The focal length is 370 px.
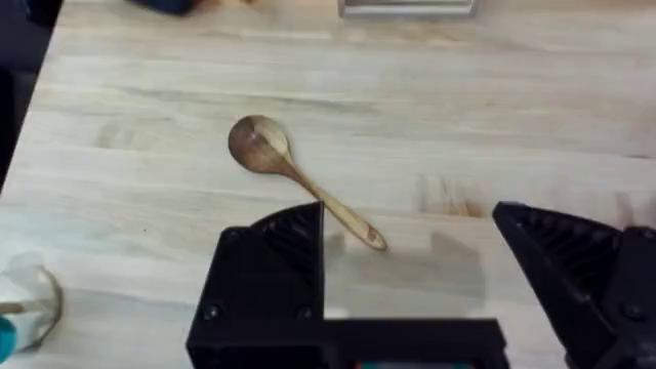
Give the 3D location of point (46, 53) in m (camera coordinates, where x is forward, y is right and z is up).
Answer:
(0.557, -0.416, 0.201)

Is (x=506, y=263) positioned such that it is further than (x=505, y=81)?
No

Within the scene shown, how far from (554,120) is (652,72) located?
0.14m

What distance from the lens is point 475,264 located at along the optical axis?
0.43 m

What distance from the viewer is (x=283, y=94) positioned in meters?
0.50

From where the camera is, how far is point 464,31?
1.642ft

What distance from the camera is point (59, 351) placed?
456mm

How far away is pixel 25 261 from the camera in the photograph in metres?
0.48

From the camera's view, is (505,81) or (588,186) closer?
(588,186)

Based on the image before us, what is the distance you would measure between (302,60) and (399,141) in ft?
0.57

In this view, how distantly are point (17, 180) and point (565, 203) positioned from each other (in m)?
0.71

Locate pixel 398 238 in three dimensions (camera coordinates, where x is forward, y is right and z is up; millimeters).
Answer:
(446, 87, -60)

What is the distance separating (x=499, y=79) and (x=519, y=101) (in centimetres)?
3.8

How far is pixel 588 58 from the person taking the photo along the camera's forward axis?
18.67 inches

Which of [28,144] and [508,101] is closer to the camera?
[508,101]

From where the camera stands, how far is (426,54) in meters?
0.50

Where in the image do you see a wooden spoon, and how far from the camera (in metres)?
(298, 178), 0.469 metres

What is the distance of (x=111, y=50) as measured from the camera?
1.795 feet
